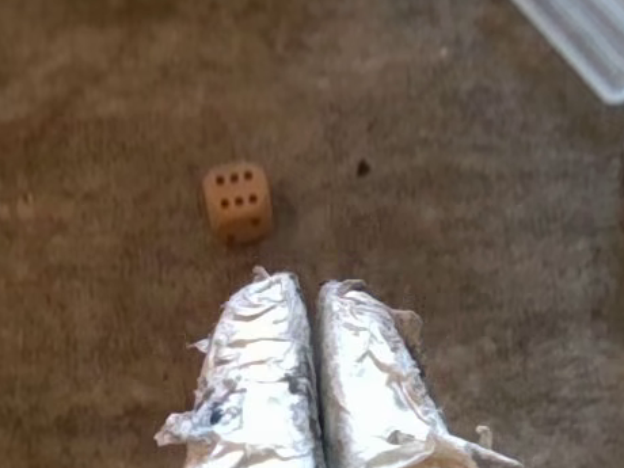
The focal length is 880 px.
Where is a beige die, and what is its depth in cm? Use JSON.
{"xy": [236, 200], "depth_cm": 70.4}
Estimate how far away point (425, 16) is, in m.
0.796
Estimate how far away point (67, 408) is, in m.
0.715
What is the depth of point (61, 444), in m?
0.708
